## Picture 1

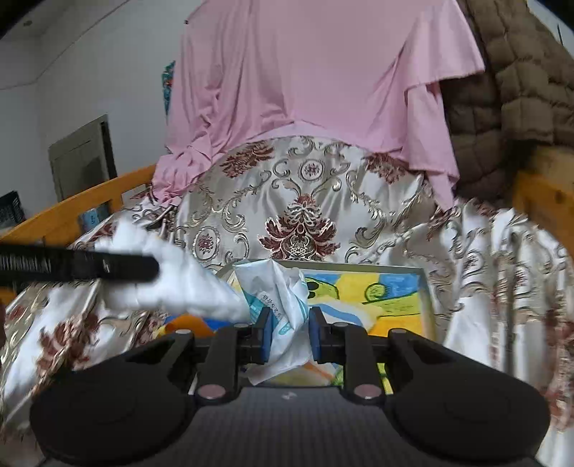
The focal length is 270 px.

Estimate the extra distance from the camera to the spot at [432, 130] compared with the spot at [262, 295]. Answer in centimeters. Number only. 40.9
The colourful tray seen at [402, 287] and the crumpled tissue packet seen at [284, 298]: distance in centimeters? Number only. 32.6
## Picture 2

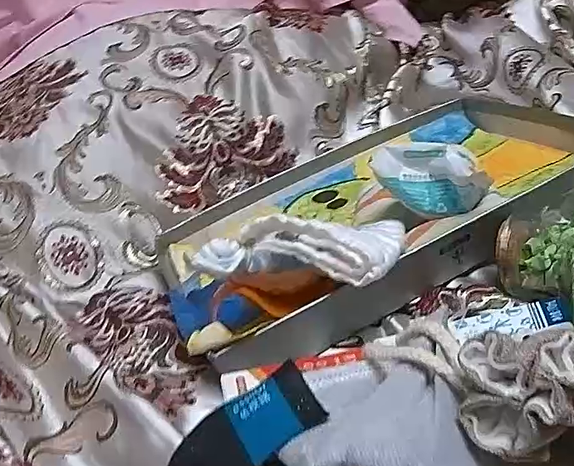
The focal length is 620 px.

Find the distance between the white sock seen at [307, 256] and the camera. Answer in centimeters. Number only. 35.7
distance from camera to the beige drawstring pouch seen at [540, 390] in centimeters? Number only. 17.6
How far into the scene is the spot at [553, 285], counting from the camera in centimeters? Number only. 33.6
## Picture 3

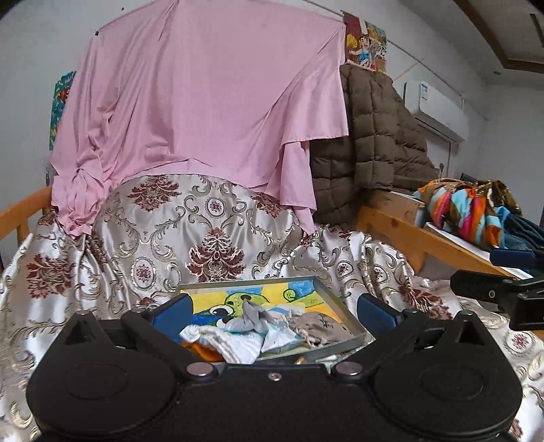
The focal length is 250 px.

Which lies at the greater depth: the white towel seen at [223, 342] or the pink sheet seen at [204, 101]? pink sheet
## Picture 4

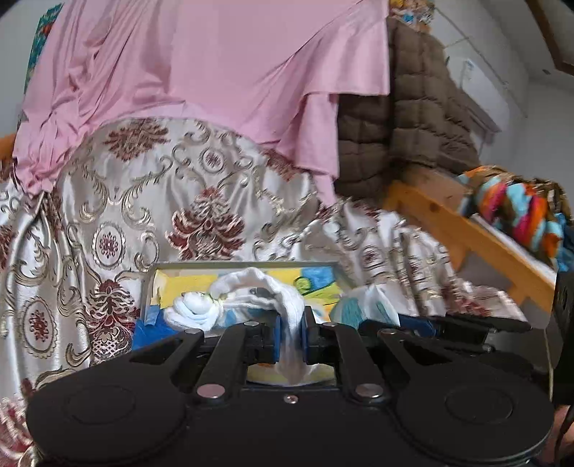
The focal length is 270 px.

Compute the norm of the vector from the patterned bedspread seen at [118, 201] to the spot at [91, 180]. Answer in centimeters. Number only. 8.3
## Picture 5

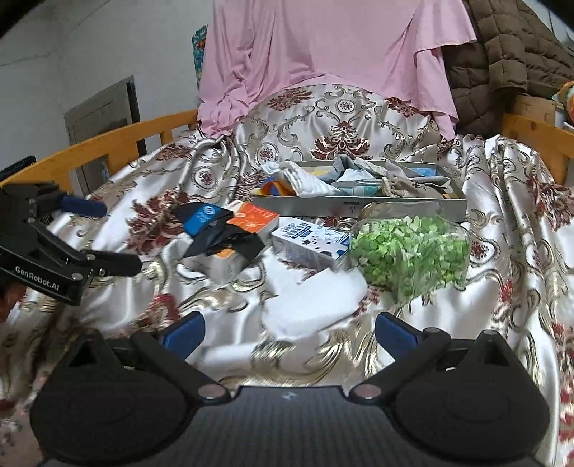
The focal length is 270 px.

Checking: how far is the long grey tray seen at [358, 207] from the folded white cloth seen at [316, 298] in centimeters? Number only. 18.4
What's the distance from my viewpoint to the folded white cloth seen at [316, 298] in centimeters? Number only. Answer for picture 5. 27.0
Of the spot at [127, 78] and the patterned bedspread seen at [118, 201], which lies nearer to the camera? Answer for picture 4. patterned bedspread seen at [118, 201]
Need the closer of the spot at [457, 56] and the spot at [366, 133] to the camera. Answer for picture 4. spot at [366, 133]
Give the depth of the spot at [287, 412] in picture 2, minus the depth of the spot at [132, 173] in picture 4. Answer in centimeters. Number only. -25.8
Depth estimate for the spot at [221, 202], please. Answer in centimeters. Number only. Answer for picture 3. 76.0
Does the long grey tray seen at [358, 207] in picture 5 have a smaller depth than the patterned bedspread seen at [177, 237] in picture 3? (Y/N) Y.
